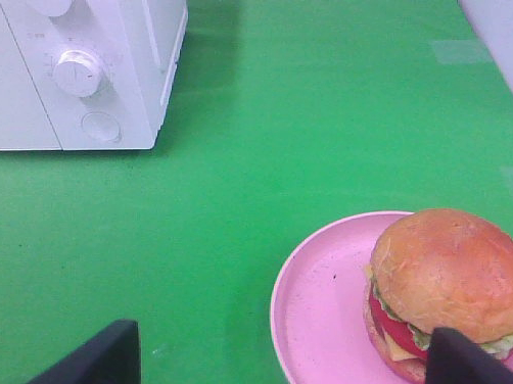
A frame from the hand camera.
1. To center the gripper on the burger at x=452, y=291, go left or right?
right
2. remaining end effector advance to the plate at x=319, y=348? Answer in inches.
8.9 in
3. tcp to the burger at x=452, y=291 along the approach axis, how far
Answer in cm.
15.8 cm
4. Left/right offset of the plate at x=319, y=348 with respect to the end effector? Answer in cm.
right: 2.8 cm
